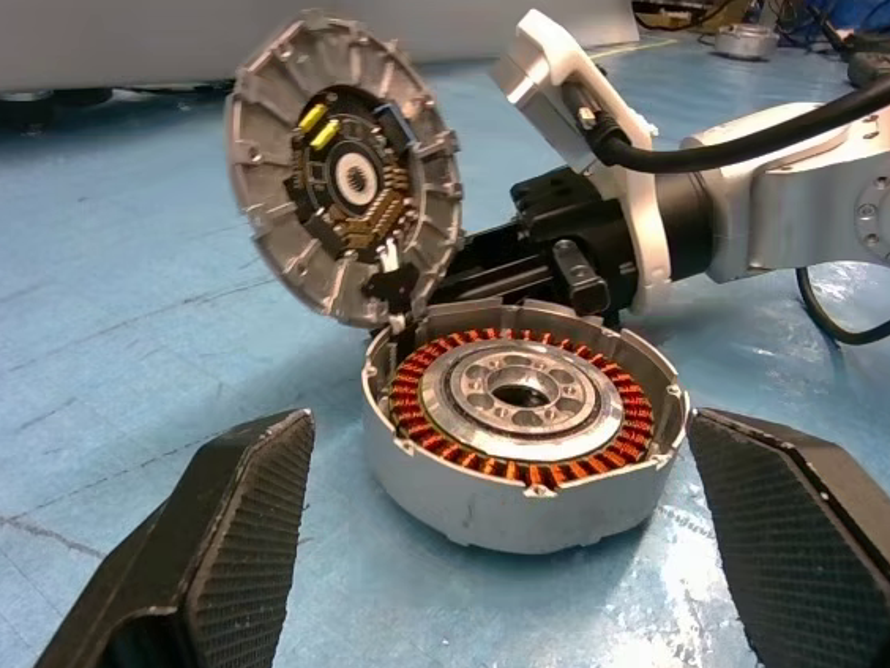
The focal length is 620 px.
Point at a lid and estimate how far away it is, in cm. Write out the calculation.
Pixel: (343, 165)
Edge pixels: (258, 52), (432, 291)
Size in pixels = √((432 - 258)² + (291 - 52)²) = 296 px
Physical size ≈ 8.4 cm
Depth = focal length × physical size / size in pixels = 620 × 8.4 / 296 = 17.6 cm
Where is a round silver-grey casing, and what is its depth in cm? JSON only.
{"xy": [486, 512], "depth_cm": 15.0}
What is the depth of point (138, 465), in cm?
19.0
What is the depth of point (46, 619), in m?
0.147
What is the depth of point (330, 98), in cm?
18.0
